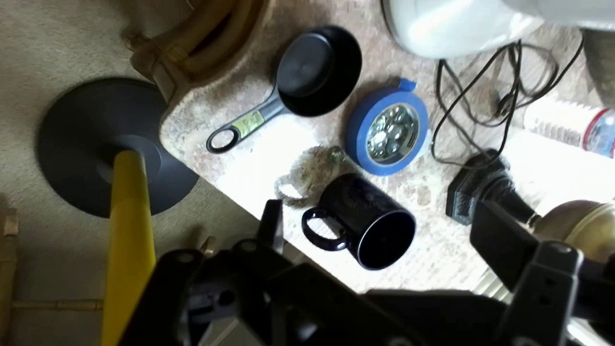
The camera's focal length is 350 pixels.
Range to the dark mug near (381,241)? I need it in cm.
43.2 centimeters.
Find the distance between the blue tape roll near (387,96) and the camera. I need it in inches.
15.6 inches.
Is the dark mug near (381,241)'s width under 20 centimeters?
Yes.
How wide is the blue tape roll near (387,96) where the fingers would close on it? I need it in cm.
11.0 centimeters.
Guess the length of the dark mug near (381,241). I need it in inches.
4.7 inches.
